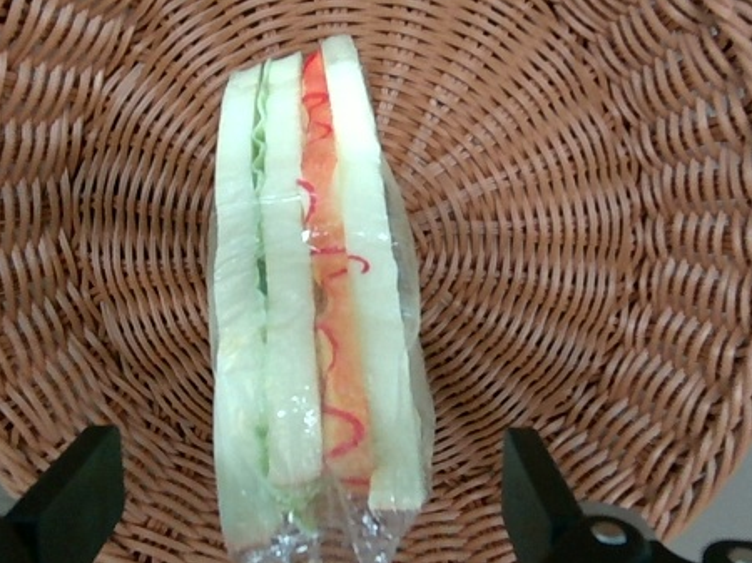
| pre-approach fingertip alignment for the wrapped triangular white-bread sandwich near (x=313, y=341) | Left 0.0 cm, up 2.8 cm |
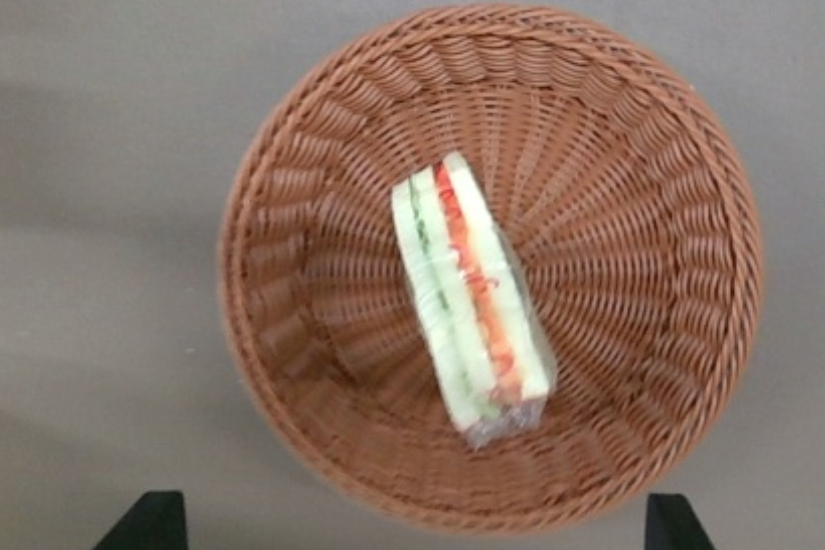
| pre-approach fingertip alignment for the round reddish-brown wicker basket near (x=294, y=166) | Left 8.8 cm, up 5.6 cm |
